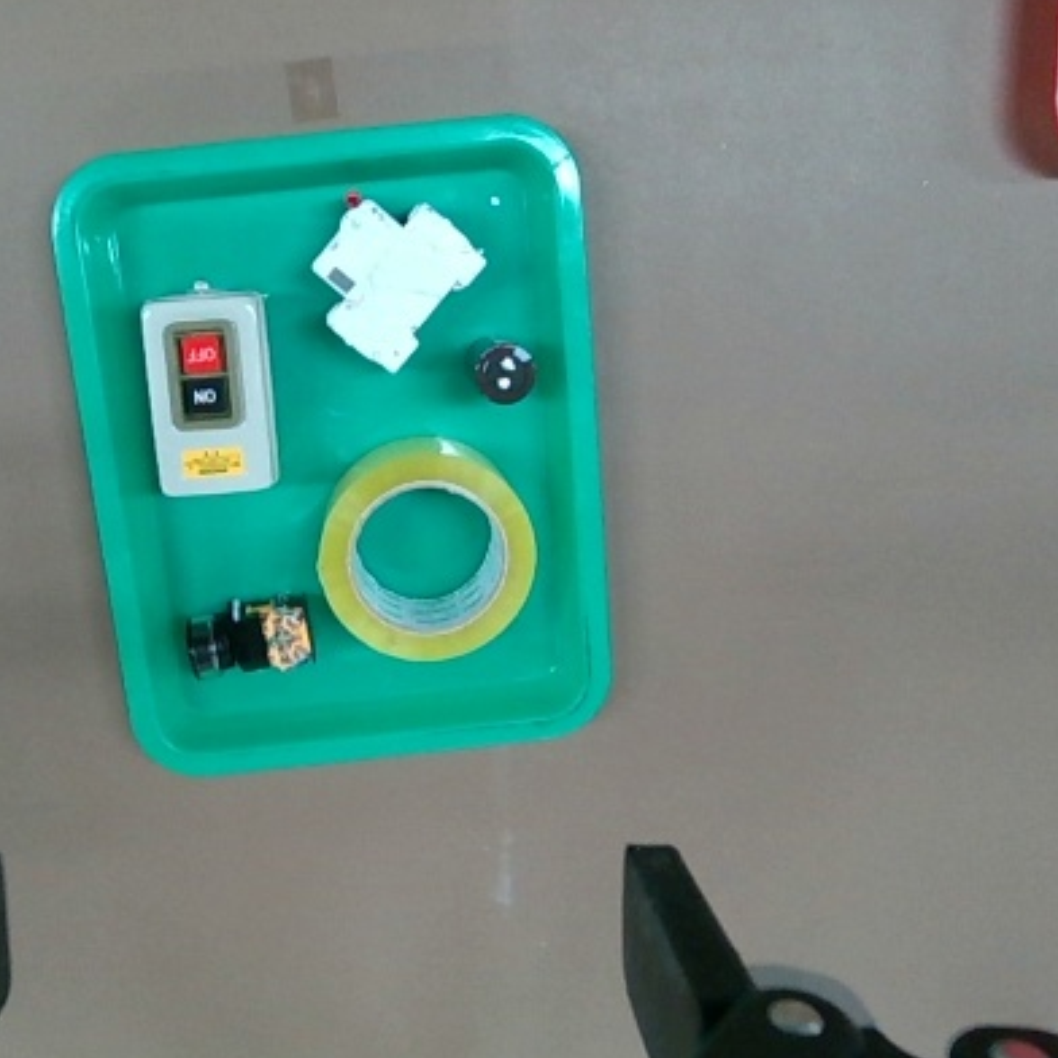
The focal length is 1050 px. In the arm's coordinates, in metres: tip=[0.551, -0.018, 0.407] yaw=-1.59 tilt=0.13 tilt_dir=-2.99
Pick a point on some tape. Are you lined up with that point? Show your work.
Tape: at (446, 624)
Going straight down, the gripper lands at: (349, 422)
Gap right in the image ≈ 0.049 m
Gap up in the image ≈ -0.102 m
Image right, in the arm's axes = (cos(yaw), sin(yaw)) = (cos(-1.59), sin(-1.59)) = (-0.019, -1.000)
Image up, in the arm's axes = (-sin(yaw), cos(yaw)) = (1.000, -0.019)
Move = gap right * image right + gap up * image up = 0.049 * (-0.019, -1.000) + (-0.102) * (1.000, -0.019) = (-0.103, -0.047) m
Target = tip + move = (0.551, -0.018) + (-0.103, -0.047) = (0.448, -0.065) m
Length of the move = sqrt((-0.103)^2 + (-0.047)^2) = 0.113 m
Lined up (within 0.02 m)? 0.113 >= 0.02, so no
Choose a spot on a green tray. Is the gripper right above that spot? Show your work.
Green tray: at (236, 217)
Going straight down, the gripper lands at: (349, 422)
Gap right in the image ≈ -0.056 m
Gap up in the image ≈ 0.110 m
Image right, in the arm's axes = (cos(yaw), sin(yaw)) = (cos(-1.59), sin(-1.59)) = (-0.019, -1.000)
Image up, in the arm's axes = (-sin(yaw), cos(yaw)) = (1.000, -0.019)
Move = gap right * image right + gap up * image up = -0.056 * (-0.019, -1.000) + 0.110 * (1.000, -0.019) = (0.111, 0.054) m
Target = tip + move = (0.551, -0.018) + (0.111, 0.054) = (0.662, 0.036) m
Length of the move = sqrt(0.111^2 + 0.054^2) = 0.123 m
Lined up (within 0.02 m)? 0.123 >= 0.02, so no
